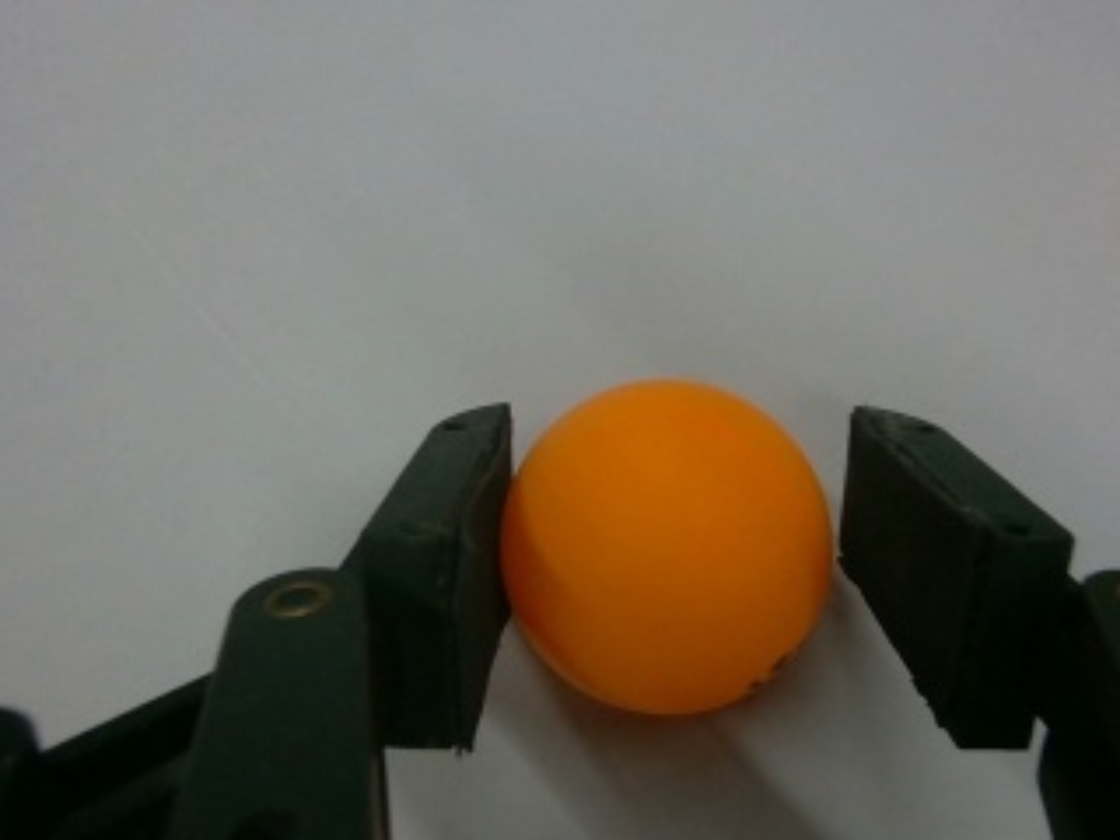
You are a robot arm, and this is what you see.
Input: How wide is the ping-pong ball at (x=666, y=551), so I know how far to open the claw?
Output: The ping-pong ball at (x=666, y=551): about 36 mm.
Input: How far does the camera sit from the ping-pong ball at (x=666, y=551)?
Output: I'd estimate 78 mm.
